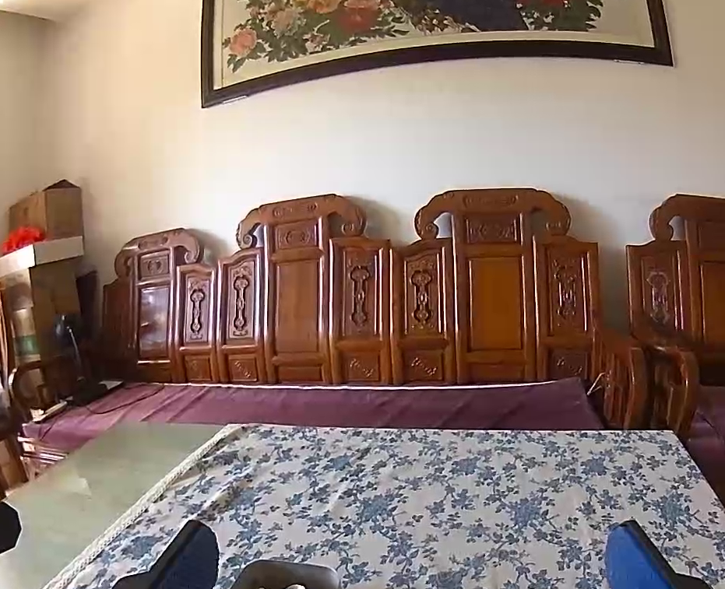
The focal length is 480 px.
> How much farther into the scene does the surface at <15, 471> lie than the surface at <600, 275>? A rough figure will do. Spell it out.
twenty-four centimetres
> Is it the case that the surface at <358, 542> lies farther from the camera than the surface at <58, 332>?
nope
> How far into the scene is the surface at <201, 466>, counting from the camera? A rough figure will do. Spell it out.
eighty-seven centimetres
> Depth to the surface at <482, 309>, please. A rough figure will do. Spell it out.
one hundred fifty-six centimetres
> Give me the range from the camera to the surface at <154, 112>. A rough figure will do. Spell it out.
one hundred ninety-eight centimetres
